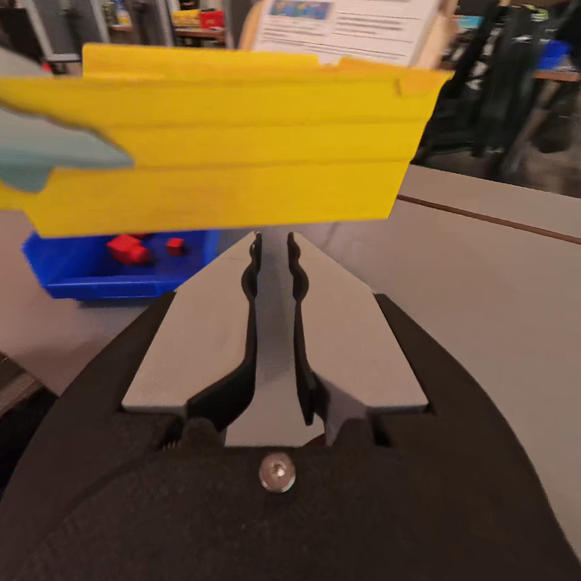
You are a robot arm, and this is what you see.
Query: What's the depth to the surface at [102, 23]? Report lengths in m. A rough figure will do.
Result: 1.04 m
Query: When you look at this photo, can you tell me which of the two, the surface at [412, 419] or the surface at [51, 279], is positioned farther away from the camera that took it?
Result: the surface at [51, 279]
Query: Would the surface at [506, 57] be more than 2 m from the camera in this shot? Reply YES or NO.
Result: NO
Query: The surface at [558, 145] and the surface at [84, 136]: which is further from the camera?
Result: the surface at [558, 145]
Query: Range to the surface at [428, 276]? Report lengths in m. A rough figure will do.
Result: 0.46 m
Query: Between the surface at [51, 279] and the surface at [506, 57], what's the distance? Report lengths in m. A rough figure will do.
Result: 1.74 m
